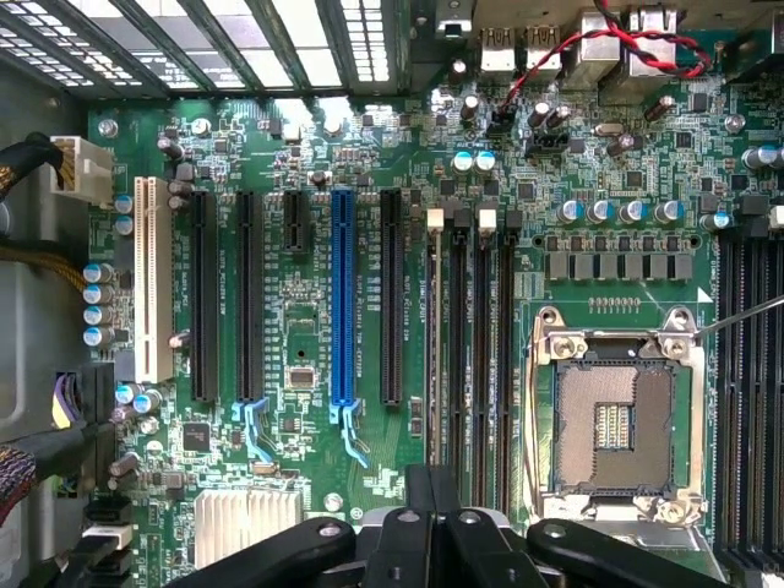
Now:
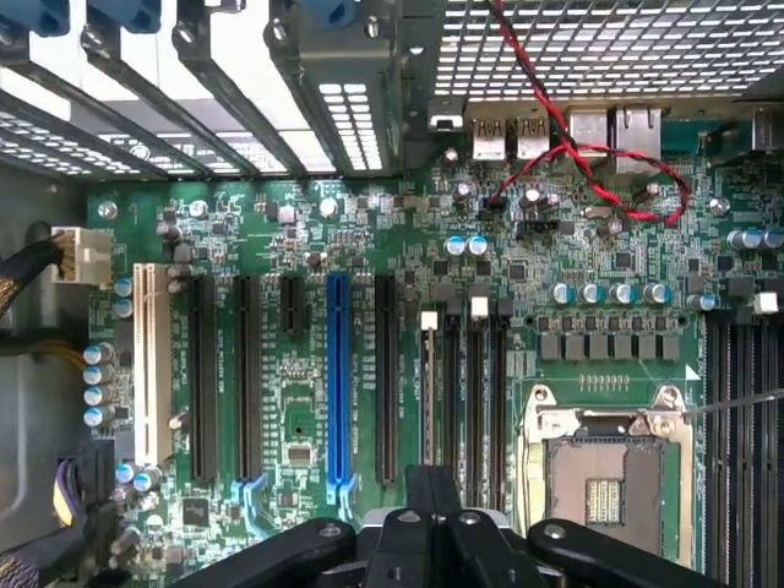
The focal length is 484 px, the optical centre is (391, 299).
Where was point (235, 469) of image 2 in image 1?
[237, 392]
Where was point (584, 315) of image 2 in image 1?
[594, 235]
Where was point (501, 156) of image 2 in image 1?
[510, 67]
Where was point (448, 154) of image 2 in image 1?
[456, 67]
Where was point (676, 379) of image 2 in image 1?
[688, 301]
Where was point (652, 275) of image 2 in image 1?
[664, 194]
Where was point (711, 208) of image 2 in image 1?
[725, 126]
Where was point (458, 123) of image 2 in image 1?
[467, 27]
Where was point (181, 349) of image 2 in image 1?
[182, 271]
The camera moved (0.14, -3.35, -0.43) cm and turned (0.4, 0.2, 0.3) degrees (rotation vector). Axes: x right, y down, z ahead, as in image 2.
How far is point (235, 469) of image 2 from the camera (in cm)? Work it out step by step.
Match in image 1: (237, 392)
Lens distortion: small
Corrected for the turn = (237, 392) rotated by (-0.4, -0.2, -0.3) degrees = (235, 396)
Disparity in y = 396 - 469 = -73 px
Pixels from centre = 396 - 299 = 97 px
Depth = (focal length * move down - pixels from centre * move ahead) / disparity = (484 * (-3.35) - 97 * (-0.43)) / (-73) = (-1621.4 - (-41.71)) / (-73) = -1579.69 / (-73) = 21.6 cm
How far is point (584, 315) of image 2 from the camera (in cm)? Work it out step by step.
Match in image 1: (594, 235)
Lens distortion: small
Corrected for the turn = (594, 235) rotated by (-0.4, -0.2, -0.3) degrees = (592, 237)
Disparity in y = 237 - 315 = -78 px
Pixels from centre = 237 - 299 = -62 px
Depth = (focal length * move down - pixels from centre * move ahead) / disparity = (484 * (-3.35) - (-62) * (-0.43)) / (-78) = (-1621.4 - 26.66) / (-78) = -1648.06 / (-78) = 21.1 cm
